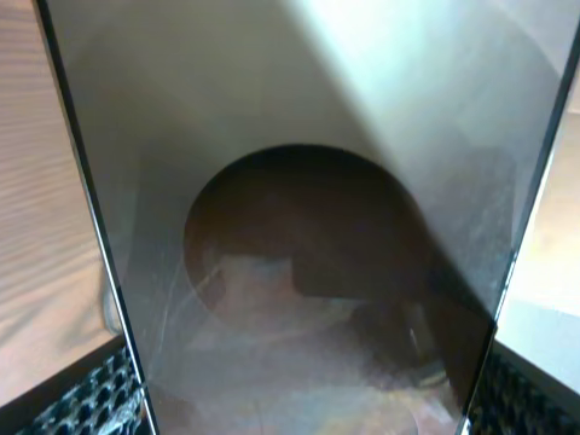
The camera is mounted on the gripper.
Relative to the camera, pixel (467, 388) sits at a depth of 9 centimetres.
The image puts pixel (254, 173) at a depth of 7 centimetres.
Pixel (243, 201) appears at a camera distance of 7 centimetres.
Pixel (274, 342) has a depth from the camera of 9 centimetres.
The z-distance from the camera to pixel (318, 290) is 8 centimetres.
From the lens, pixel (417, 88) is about 6 centimetres away.
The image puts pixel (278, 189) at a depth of 7 centimetres.
